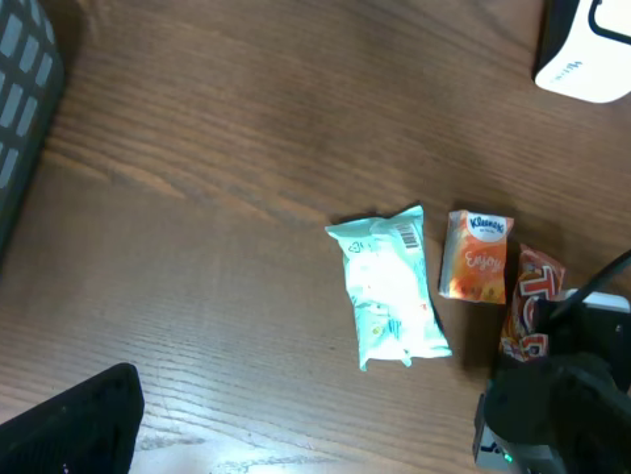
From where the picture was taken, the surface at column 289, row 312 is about 355 mm away.
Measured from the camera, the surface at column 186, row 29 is 358 mm away.
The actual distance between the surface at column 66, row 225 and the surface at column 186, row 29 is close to 184 mm.
